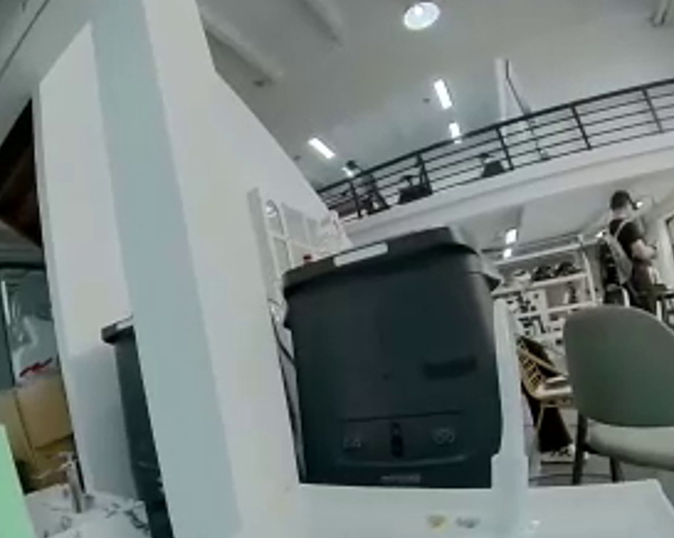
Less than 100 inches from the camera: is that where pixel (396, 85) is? no
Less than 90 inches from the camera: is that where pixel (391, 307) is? yes
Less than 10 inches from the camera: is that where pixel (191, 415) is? no
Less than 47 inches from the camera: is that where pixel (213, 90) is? yes
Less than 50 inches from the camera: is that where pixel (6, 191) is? no
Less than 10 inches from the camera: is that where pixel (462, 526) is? no
